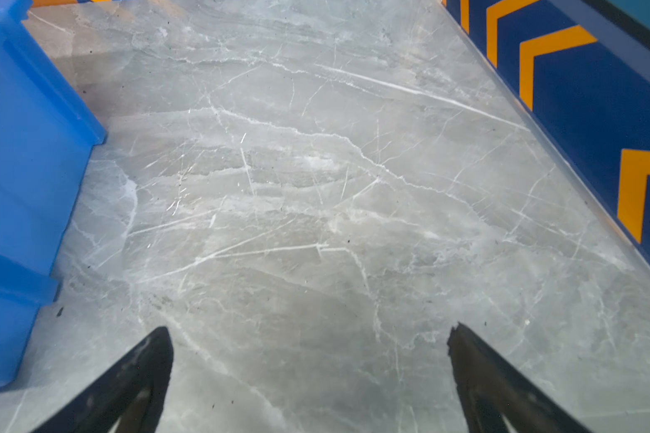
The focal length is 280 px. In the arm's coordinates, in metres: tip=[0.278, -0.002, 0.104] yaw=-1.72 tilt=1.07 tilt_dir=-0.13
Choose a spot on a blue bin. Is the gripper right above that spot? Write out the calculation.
Blue bin: pixel (11, 132)
Going straight down, the gripper lands at: (312, 359)
Error right in the image ~ -0.192 m
Error up in the image ~ 0.116 m
Image right, in the arm's axes = (cos(yaw), sin(yaw)) = (cos(-1.72), sin(-1.72)) = (-0.149, -0.989)
Image up, in the arm's axes = (-sin(yaw), cos(yaw)) = (0.989, -0.149)
Move = error right * image right + error up * image up = -0.192 * (-0.149, -0.989) + 0.116 * (0.989, -0.149) = (0.143, 0.173) m
New position = tip + move = (0.278, -0.002) + (0.143, 0.173) = (0.421, 0.171) m
Distance to move = sqrt(0.143**2 + 0.173**2) = 0.224 m
Lined up (within 0.02 m)? 0.224 >= 0.02, so no
